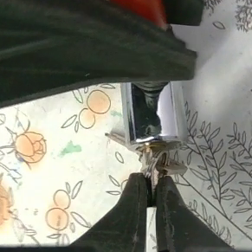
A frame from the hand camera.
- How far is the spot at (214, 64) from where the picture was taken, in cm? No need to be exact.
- 16 centimeters.
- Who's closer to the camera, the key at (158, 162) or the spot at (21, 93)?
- The spot at (21, 93).
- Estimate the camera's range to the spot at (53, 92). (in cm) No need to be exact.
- 11 centimeters.
